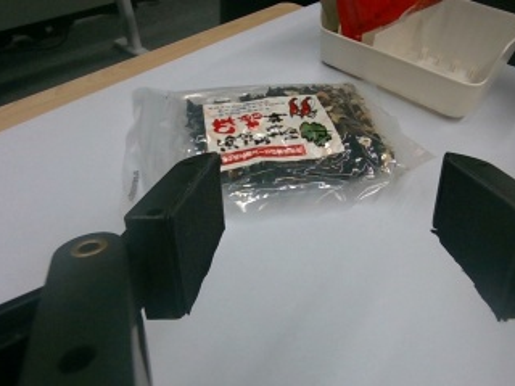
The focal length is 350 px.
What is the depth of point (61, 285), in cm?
6.1
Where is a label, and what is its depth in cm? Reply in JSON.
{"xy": [276, 129], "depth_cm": 33.2}
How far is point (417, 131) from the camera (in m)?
0.400
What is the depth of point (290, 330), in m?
0.228
